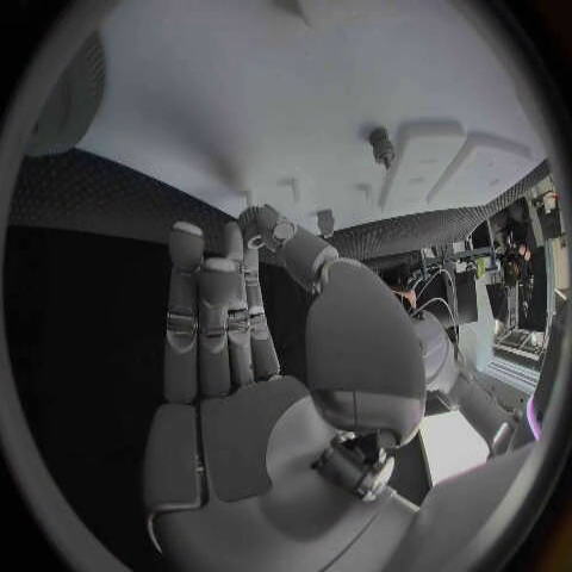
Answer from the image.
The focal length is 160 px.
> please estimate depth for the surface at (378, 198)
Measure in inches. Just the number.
5.9
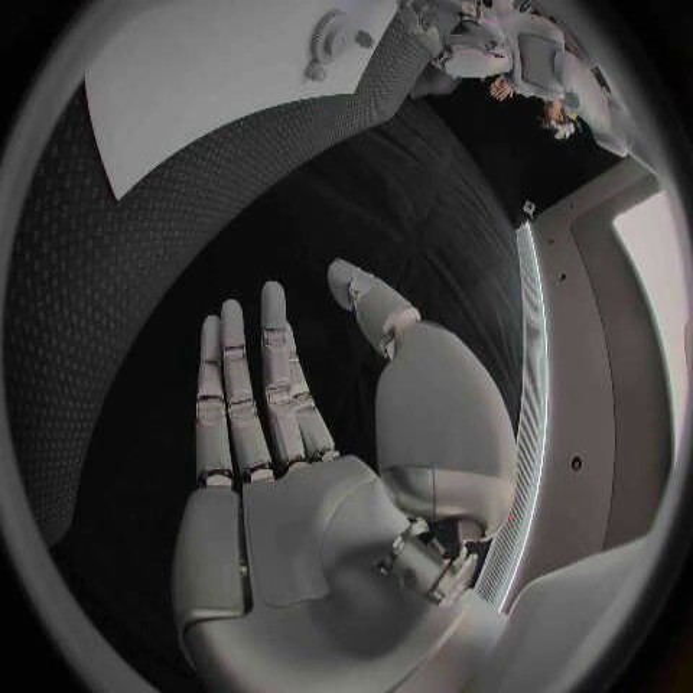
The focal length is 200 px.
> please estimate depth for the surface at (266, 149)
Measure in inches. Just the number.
7.8
